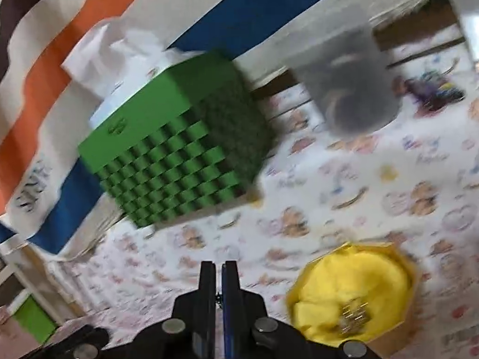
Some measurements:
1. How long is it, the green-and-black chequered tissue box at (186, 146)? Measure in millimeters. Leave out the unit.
202
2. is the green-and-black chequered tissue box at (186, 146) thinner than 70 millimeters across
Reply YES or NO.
NO
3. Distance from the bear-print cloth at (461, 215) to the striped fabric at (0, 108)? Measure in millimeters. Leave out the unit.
621
